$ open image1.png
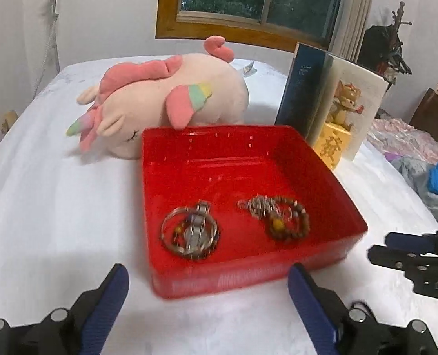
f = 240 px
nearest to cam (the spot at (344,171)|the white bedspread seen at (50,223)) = the white bedspread seen at (50,223)
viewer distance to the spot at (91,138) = 0.321 m
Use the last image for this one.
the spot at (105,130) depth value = 0.291 m
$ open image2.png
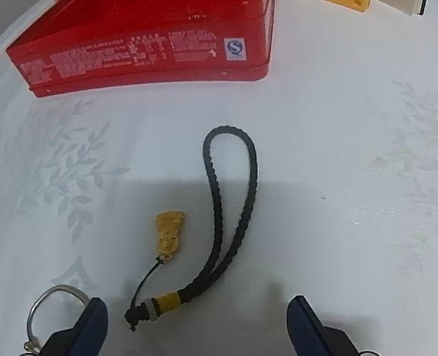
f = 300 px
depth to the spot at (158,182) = 0.181 m
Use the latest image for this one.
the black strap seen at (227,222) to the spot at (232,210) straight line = 0.007 m
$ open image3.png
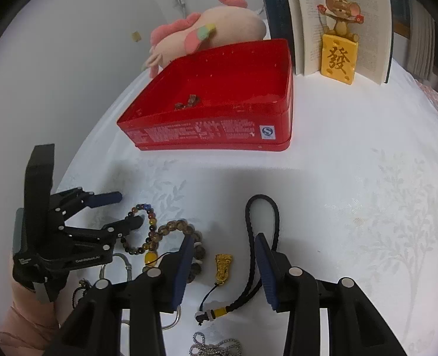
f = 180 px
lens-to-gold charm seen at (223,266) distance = 0.148 m
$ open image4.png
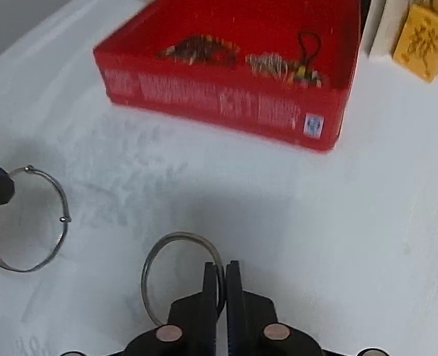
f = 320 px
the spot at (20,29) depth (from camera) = 0.808 m
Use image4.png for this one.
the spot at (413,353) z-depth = 0.156 m
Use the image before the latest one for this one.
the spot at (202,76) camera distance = 0.373 m
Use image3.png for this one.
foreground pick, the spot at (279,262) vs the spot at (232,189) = the spot at (279,262)
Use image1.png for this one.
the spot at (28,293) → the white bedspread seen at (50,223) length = 0.105 m
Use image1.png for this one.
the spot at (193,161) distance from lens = 0.396 m
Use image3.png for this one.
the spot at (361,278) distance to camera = 0.100 m
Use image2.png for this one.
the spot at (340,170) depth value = 0.170 m
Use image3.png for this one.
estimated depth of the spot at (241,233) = 0.162 m
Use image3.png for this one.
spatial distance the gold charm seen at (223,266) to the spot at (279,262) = 0.079 m
